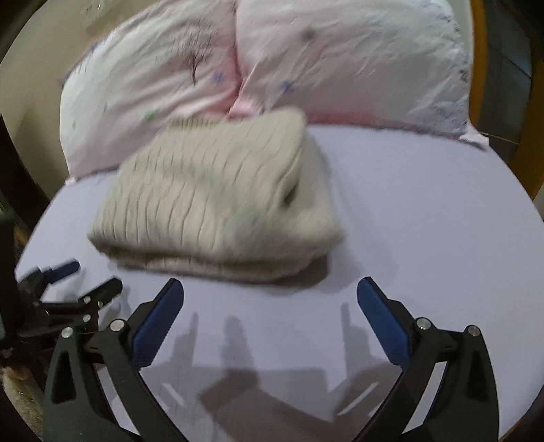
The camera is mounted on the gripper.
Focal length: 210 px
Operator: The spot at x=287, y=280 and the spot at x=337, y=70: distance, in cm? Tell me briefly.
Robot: 27.6 cm or so.
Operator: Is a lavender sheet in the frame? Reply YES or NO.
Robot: YES
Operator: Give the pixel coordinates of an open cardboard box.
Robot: I can't answer that: there isn't an open cardboard box in the photo.
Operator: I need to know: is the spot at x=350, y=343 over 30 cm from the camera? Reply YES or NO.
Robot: NO
